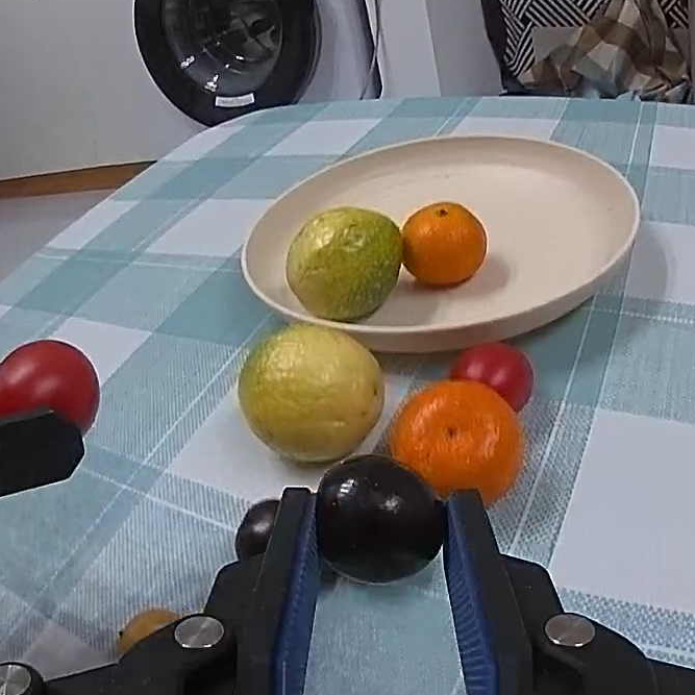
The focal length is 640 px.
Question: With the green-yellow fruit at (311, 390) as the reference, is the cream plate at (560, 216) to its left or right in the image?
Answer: Right.

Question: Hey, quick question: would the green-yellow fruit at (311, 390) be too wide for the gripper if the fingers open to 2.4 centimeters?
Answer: Yep.

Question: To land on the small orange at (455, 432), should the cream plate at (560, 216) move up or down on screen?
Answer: Down.

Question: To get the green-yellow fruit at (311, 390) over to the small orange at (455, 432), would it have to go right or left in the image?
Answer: Right.

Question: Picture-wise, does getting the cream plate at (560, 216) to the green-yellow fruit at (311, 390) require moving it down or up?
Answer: Down.

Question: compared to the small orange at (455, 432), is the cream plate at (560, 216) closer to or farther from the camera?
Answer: Farther.

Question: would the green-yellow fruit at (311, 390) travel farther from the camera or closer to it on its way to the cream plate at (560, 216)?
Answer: Farther.

